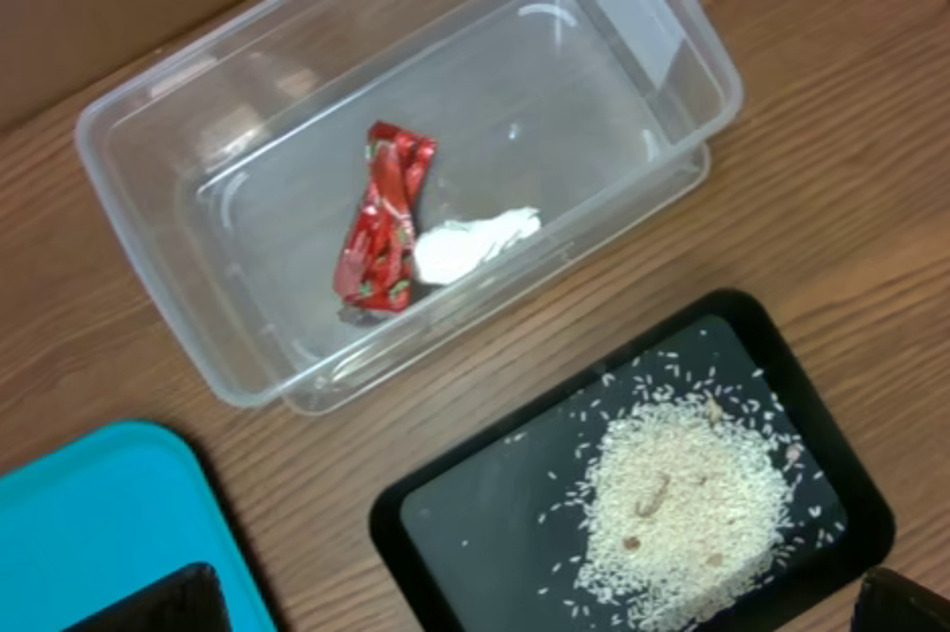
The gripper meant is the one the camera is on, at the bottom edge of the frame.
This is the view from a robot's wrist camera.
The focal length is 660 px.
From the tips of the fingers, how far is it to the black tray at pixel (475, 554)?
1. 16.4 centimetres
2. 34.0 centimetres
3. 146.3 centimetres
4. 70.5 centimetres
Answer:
2
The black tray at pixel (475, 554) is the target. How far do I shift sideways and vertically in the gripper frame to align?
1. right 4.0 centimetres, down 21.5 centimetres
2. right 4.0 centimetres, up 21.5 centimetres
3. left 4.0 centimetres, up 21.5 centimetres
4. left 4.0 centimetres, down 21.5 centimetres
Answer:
4
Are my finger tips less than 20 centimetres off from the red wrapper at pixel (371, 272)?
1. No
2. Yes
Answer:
1
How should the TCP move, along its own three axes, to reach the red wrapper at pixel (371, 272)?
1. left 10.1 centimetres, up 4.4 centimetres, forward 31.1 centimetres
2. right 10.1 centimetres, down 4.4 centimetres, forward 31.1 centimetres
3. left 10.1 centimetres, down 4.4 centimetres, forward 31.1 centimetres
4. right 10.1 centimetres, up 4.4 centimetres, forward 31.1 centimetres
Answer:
3
